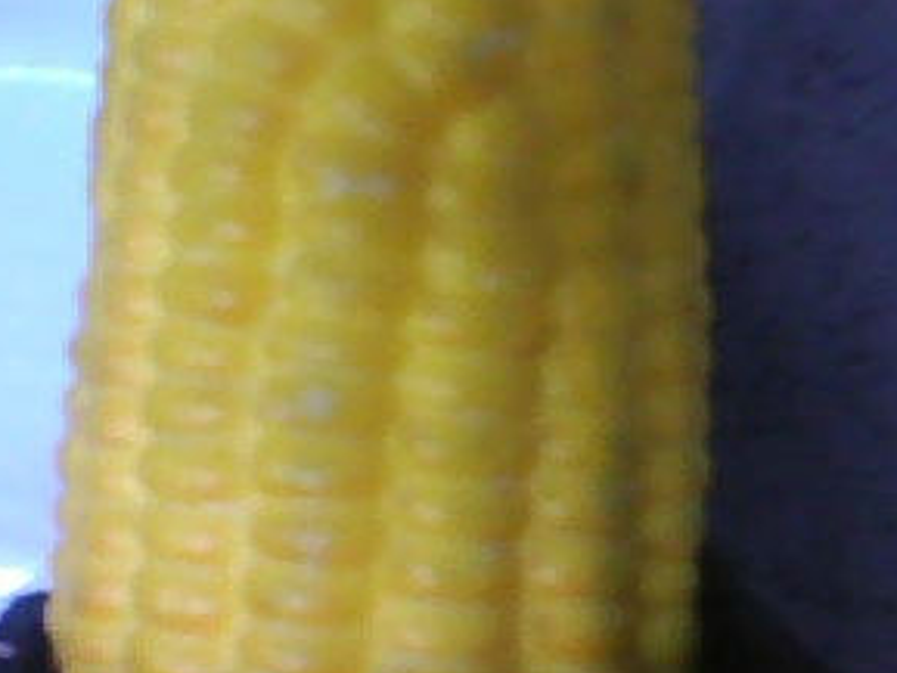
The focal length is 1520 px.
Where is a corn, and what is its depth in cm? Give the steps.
Position in the image: (389, 457)
Edges: (85, 316), (706, 316)
Size in the image = 706 - 85 = 621 px
Physical size: about 4.0 cm
Depth = focal length * physical size / size in the image = 1520 * 4.0 / 621 = 9.8 cm
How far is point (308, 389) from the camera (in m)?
0.09
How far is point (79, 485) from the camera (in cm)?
9.7
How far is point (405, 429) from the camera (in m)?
0.09
